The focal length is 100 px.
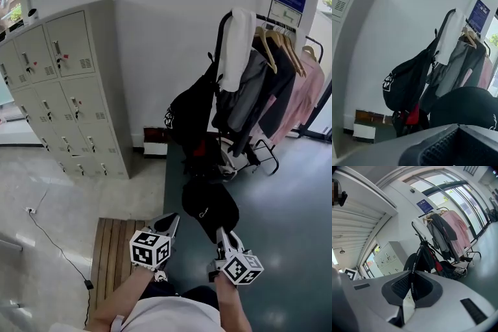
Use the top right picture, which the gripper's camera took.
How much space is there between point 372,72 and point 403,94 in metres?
0.70

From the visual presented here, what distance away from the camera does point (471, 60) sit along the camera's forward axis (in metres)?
0.77

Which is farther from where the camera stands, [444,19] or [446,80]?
[446,80]

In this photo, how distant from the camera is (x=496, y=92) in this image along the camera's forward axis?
222.4 centimetres

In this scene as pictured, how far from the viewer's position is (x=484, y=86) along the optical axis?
1.15 meters

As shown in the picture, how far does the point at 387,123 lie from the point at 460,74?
119.6 centimetres

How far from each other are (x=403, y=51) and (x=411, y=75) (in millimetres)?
607

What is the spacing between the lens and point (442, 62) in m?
0.77

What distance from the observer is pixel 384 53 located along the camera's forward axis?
1.19 m

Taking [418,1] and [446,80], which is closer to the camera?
[446,80]

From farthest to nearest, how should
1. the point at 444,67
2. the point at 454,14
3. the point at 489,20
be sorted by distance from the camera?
1. the point at 489,20
2. the point at 444,67
3. the point at 454,14

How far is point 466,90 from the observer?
190mm

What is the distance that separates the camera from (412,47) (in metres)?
1.21

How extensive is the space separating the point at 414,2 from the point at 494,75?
2.28 metres

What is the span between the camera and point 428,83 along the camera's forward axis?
38.10 inches

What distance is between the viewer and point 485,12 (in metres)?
1.11

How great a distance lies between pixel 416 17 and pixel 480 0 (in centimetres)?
100.4

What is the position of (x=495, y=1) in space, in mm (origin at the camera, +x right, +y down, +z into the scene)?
(1171, -1345, 1051)

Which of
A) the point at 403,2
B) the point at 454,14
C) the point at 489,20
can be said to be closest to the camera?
the point at 454,14

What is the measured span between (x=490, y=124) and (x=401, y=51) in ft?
3.89

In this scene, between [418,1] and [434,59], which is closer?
[434,59]

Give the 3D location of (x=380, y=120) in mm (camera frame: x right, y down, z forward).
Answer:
(-483, 497, 1468)

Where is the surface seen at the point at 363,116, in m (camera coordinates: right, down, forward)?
(-0.684, 0.427, 1.411)
